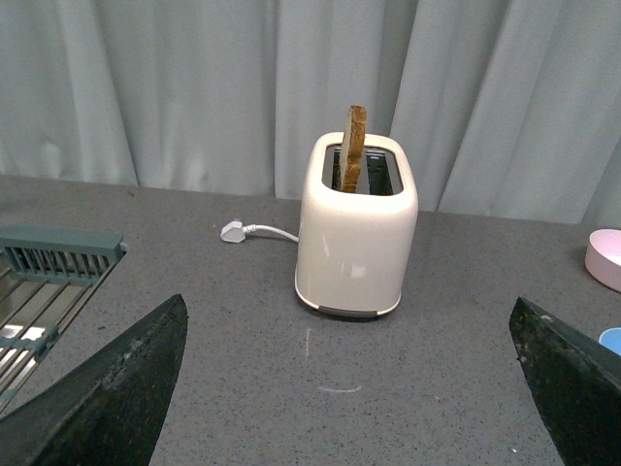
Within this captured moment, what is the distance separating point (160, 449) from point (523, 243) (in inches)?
24.02

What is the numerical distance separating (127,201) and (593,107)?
2.610ft

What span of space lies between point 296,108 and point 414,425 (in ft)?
1.641

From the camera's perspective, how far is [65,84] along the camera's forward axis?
67.5cm

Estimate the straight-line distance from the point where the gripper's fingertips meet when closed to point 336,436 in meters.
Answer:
0.309

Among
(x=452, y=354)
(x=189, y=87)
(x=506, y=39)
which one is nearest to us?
(x=452, y=354)

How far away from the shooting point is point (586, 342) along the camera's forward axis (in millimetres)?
80

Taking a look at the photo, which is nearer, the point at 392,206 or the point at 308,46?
the point at 392,206

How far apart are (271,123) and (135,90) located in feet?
0.791

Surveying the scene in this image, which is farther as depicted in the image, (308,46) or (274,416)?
(308,46)

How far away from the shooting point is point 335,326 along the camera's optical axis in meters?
0.473

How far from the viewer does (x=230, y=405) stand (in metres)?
0.381

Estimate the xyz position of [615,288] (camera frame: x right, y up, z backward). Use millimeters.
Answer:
(441, -72, -553)

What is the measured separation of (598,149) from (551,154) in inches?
2.92

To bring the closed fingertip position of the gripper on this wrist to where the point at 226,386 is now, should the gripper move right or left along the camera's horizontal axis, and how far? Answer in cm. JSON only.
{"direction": "left", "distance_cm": 9.6}

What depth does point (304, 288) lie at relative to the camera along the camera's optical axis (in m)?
0.471

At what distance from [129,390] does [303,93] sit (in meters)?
0.621

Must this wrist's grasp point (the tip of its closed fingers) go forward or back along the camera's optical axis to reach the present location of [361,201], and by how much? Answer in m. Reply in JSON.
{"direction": "forward", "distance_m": 0.296}

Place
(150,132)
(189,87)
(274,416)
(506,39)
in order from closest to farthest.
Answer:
(274,416), (506,39), (189,87), (150,132)

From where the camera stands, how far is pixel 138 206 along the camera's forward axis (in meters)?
0.698

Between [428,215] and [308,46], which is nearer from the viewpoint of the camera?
[308,46]

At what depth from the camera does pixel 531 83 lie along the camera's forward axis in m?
0.575

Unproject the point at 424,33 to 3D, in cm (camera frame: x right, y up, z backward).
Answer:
(16.5, 29.6, -55.4)

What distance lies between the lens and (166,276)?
1.762 feet

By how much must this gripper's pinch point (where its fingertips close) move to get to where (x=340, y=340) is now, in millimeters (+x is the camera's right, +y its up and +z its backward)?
(25, -101, -355)

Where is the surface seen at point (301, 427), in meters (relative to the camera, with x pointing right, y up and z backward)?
(-0.008, -0.180, -0.367)

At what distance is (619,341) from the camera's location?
0.455m
